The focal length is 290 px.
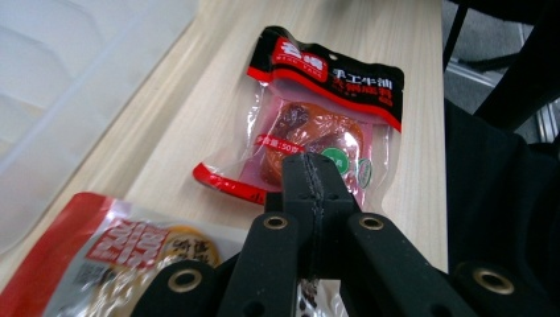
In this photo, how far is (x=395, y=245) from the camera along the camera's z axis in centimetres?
5.9

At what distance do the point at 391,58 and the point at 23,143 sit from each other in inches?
9.80

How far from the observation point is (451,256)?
0.807 feet

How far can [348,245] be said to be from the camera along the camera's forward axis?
6.7cm

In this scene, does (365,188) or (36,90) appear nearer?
(36,90)

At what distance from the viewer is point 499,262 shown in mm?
237

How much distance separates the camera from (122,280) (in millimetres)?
118

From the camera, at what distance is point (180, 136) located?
17.6cm

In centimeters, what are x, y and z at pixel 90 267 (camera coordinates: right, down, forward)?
(-7.9, 4.6, 11.9)

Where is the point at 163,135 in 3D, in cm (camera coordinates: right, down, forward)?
(-7.1, -1.4, 17.5)

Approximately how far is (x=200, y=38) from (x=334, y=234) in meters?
0.196

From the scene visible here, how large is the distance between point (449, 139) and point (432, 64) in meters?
0.084

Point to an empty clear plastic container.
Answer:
(60, 85)

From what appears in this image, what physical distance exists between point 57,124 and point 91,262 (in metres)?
0.066

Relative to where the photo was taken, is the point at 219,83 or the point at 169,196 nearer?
the point at 169,196

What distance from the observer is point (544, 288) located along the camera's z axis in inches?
8.60

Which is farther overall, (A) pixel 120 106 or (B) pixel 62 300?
(A) pixel 120 106

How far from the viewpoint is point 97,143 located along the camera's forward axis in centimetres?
16.6
